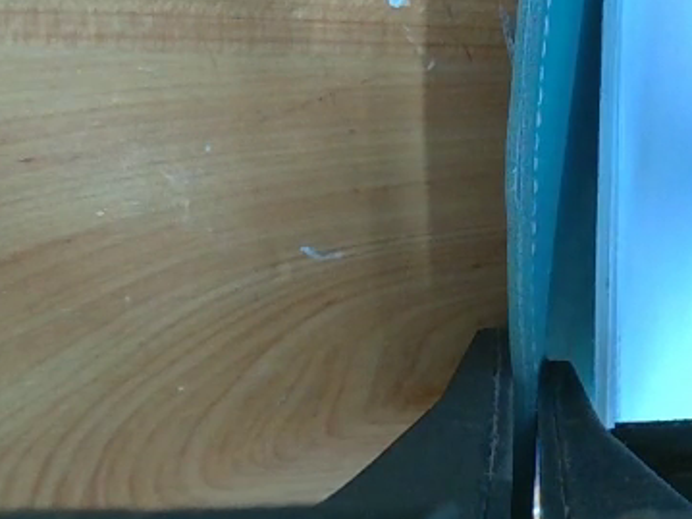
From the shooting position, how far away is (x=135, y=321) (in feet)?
0.39

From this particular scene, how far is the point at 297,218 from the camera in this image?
5.01 inches

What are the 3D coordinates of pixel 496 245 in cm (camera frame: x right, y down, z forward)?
(2.7, -0.2, 14.5)

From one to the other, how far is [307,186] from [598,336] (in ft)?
0.16

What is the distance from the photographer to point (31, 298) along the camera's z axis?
0.372 feet

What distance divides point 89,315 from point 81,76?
0.099 feet

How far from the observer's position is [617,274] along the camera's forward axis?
116mm

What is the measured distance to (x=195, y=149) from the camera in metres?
0.12

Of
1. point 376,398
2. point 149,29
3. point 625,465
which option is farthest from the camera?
point 376,398

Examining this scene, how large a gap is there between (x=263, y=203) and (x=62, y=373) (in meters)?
0.03

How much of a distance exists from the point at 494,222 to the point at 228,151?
0.05 meters

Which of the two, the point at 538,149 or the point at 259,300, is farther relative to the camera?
the point at 259,300

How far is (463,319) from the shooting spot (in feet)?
0.48

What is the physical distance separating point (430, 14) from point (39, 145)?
2.28 inches

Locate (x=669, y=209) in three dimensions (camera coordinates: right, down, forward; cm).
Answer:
(5.1, -0.8, 12.5)

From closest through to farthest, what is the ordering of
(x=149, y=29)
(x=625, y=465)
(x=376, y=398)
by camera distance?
1. (x=625, y=465)
2. (x=149, y=29)
3. (x=376, y=398)

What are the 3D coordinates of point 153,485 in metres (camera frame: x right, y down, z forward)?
(-0.026, 0.032, 0.126)

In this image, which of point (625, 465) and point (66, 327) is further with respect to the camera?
point (66, 327)

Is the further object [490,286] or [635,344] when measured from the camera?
[490,286]

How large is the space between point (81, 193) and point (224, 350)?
29 mm

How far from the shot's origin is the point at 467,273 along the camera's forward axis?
0.14 meters

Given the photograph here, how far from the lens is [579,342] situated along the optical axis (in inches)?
4.74

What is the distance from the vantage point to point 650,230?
12.1 centimetres
